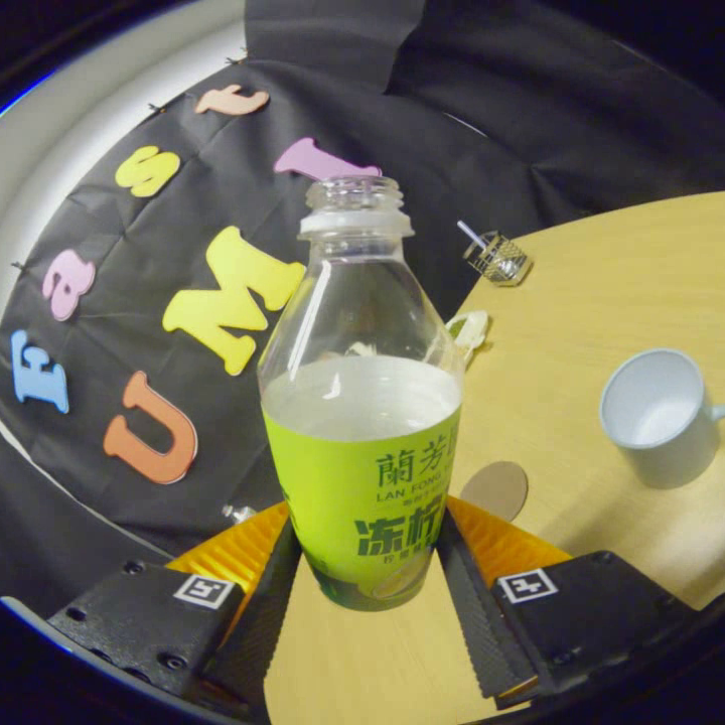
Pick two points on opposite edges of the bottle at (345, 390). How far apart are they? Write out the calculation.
Actual size ≈ 5.4 cm
Endpoints: (258, 378), (459, 406)
Apparent size = sqrt((459 - 258)^2 + (406 - 378)^2) = 203 px
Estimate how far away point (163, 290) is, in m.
0.71
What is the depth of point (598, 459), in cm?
22.5
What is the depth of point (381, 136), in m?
0.70
